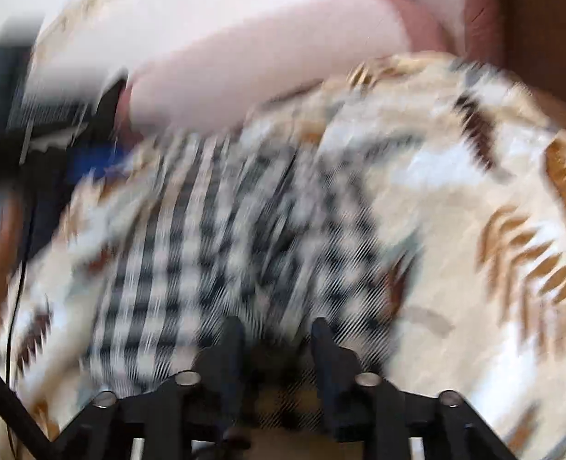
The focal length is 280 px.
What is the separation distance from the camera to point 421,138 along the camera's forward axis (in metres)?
0.319

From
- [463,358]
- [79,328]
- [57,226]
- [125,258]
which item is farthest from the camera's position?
[57,226]

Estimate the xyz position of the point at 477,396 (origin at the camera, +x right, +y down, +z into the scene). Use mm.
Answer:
(118, 97, 118)

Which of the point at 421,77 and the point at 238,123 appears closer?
the point at 421,77

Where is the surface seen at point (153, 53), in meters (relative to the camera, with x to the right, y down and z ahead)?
(-0.393, -0.557, 0.688)

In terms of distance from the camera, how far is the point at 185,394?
0.224ft

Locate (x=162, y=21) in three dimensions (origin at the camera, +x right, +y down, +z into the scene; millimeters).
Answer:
(-354, -637, 624)

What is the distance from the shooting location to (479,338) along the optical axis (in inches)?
5.62

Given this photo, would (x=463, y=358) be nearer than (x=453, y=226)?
Yes

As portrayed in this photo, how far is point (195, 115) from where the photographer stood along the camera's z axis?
1.899 ft

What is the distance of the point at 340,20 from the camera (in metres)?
0.469

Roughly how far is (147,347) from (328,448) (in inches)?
5.43

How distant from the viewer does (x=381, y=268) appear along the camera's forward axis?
8.18 inches

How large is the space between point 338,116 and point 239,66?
0.268 m

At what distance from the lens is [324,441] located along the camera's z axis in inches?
5.18

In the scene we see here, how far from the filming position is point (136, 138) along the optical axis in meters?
0.612

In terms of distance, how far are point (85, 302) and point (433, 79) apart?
0.659 metres

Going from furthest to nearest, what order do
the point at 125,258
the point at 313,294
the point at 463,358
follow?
the point at 125,258, the point at 313,294, the point at 463,358

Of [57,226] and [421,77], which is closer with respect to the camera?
[421,77]

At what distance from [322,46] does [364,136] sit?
28.7cm

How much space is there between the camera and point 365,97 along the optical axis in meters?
0.430

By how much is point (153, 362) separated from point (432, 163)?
320 mm

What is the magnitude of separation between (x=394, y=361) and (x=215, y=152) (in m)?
0.448
